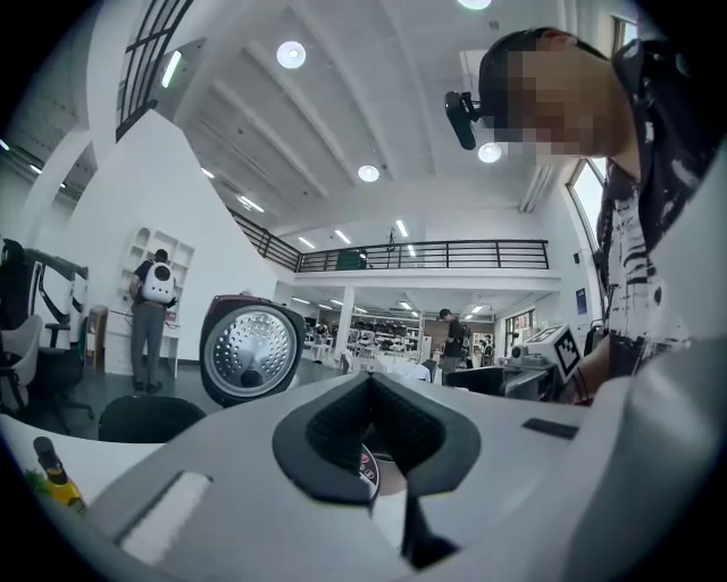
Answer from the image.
Q: Does point (285, 260) fall at a range of less than 1000cm from the camera? Reply YES or NO.
A: YES
Q: What's the depth of point (428, 188) in this frame, in cm?
A: 493cm
Q: how far away is point (462, 247) from the camera in this shot
Answer in cm.
A: 411cm
Q: Is point (493, 234) nearer the camera than point (272, 161) is? Reply YES or NO.
A: YES
